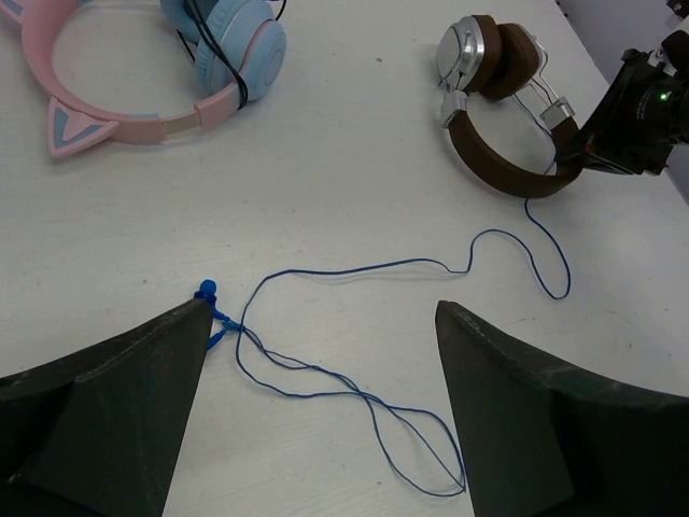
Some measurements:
Taking the blue plug at (205, 289) as the closer one, how much farther is the spot at (190, 56) in inches?
3.8

Taking the spot at (178, 348) as the closer one, how much farther is the spot at (448, 284) in inches?
10.3

Taking the spot at (40, 305) as the closer one, how much farther is the headphones at (504, 162) in inches?
5.7

